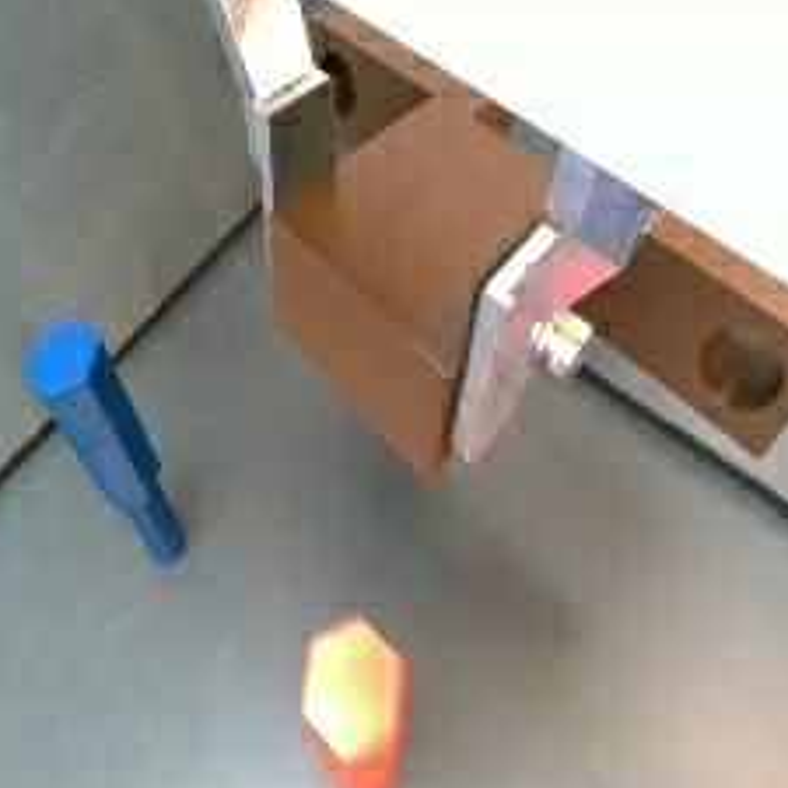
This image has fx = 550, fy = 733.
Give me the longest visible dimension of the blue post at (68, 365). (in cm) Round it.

10 centimetres.

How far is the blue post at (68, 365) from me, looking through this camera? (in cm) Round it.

16 centimetres.

